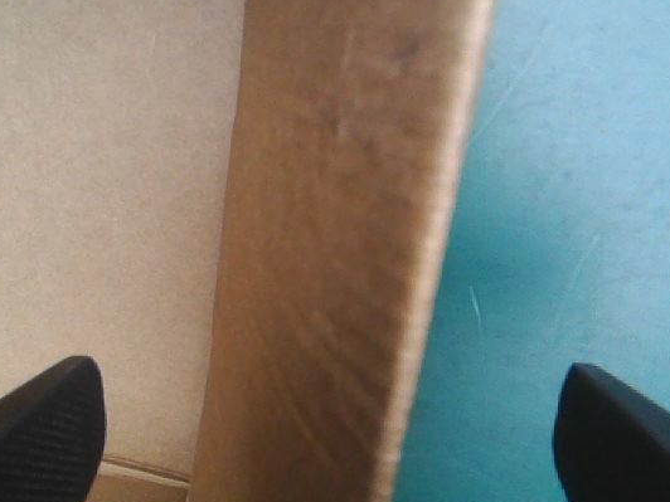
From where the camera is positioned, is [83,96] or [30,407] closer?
[30,407]

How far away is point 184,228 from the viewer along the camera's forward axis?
0.182 m

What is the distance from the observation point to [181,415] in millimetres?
196

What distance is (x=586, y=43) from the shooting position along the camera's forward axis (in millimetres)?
158

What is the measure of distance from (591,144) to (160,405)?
0.482 ft

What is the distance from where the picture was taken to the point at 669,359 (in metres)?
0.172

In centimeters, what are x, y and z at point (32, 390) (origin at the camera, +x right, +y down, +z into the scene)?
(-4.9, 2.3, 10.1)

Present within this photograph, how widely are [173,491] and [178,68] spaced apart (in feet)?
0.432

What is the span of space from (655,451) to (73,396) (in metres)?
0.092

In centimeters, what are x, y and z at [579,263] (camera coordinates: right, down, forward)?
(6.6, 0.3, 17.0)

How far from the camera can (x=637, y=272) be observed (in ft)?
0.552

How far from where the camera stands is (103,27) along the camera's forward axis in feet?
0.562

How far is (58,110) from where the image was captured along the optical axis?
0.586 ft

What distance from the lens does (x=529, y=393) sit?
180 mm

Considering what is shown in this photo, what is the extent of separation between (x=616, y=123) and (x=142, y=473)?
0.175 meters

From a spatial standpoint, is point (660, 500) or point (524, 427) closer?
point (660, 500)

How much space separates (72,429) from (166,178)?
0.289 feet

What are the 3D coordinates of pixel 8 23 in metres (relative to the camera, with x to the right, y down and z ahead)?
(-0.092, -0.064, 0.175)

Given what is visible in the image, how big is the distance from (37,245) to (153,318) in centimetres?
4.2

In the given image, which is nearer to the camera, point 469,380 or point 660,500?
point 660,500

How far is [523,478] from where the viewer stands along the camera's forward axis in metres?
0.186
